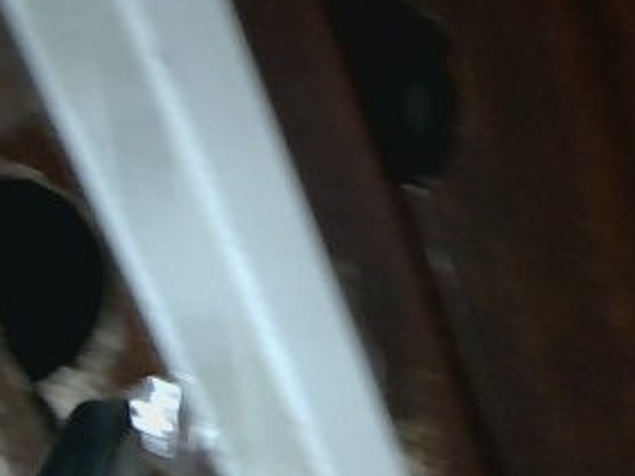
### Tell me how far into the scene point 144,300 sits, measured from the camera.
It's roughly 192 mm from the lens.

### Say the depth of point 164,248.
That's 191 mm.

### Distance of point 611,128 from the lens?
It's roughly 235 mm from the lens.

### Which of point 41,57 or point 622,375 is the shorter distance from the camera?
Looks like point 41,57.

